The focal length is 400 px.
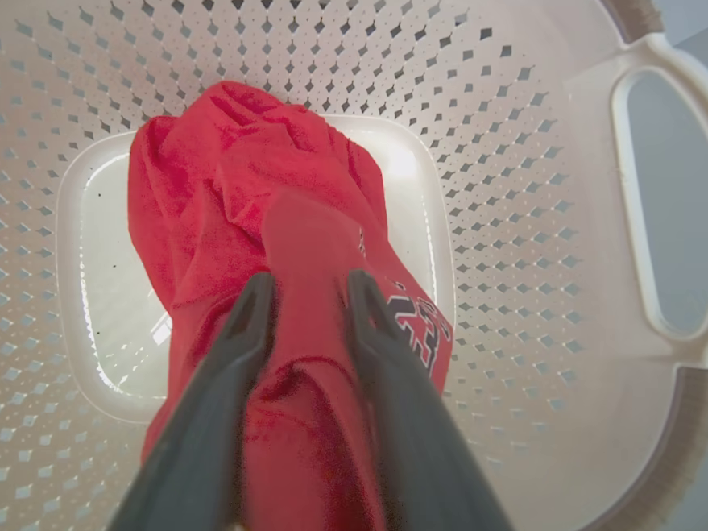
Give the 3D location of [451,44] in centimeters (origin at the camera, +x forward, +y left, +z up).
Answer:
(19.7, -4.8, 10.9)

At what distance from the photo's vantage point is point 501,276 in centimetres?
24.1

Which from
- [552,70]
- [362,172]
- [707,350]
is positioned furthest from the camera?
[362,172]

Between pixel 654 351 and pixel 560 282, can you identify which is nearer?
pixel 654 351

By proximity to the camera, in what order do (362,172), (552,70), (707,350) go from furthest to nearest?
1. (362,172)
2. (552,70)
3. (707,350)

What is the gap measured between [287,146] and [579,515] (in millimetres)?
199

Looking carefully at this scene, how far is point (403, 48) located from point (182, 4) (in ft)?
0.35

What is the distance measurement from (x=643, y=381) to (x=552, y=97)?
0.13 metres

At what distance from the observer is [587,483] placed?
0.496 ft

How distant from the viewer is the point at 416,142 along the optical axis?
0.27 meters

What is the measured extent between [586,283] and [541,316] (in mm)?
32

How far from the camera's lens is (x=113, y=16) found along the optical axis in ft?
0.52

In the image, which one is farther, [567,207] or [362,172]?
[362,172]

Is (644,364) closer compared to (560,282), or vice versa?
(644,364)

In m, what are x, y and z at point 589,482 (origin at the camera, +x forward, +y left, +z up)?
(0.151, -0.086, -0.080)

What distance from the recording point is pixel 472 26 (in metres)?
0.18

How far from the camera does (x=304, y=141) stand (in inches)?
8.62

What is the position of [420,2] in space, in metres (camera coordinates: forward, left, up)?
(0.174, -0.029, 0.116)

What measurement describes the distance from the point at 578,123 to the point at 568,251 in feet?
0.19

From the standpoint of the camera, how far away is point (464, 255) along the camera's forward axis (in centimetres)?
26.8

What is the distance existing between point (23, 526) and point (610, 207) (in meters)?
0.27

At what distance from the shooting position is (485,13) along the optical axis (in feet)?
0.57

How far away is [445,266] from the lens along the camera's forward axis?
279 mm
